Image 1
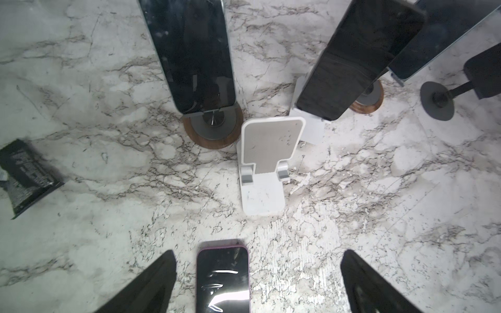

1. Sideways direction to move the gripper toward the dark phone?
right
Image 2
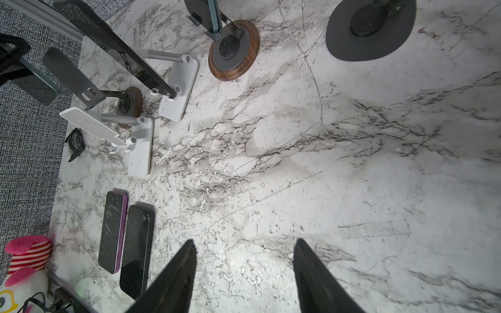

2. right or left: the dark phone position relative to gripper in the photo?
left
